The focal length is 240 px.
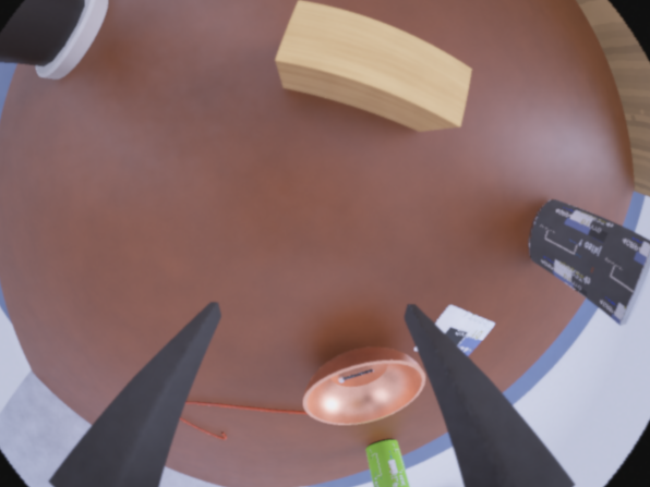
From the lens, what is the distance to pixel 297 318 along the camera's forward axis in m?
0.164

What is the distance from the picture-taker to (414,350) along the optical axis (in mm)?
190

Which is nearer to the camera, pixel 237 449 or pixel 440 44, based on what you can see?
pixel 440 44

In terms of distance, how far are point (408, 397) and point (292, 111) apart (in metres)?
0.238

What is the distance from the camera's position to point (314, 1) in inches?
3.43

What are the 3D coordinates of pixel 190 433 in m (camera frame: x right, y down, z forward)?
(-0.210, 0.304, 0.244)

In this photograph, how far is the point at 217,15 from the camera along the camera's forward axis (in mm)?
84

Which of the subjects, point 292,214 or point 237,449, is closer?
point 292,214

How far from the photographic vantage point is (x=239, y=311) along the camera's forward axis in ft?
0.517

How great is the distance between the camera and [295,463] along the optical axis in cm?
30.2

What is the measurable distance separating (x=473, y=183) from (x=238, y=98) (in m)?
0.160

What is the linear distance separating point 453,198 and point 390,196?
47mm

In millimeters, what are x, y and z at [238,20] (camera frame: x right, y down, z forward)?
(-50, -133, 87)

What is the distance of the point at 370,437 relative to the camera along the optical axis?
10.47 inches

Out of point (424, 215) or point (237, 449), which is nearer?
point (424, 215)

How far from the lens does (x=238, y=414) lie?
215mm

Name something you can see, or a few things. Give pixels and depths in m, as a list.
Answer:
- bowl (364, 390): 0.196 m
- can (566, 254): 0.114 m
- card (464, 328): 0.188 m
- block (372, 68): 0.074 m

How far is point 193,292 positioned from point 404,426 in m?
0.340
